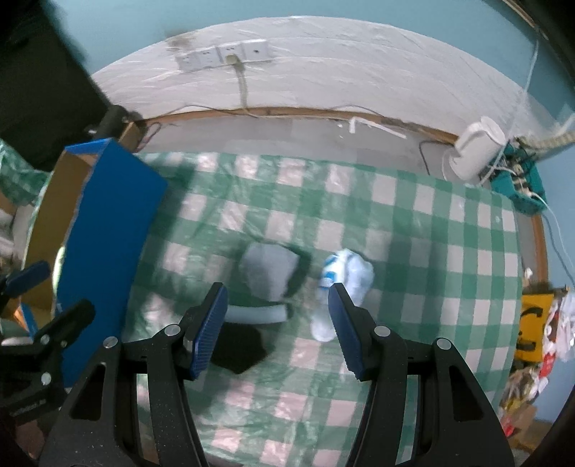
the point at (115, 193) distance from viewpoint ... 18.8 cm
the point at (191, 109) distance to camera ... 80.6 cm
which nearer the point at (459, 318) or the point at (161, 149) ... the point at (459, 318)
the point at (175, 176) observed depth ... 27.8 cm
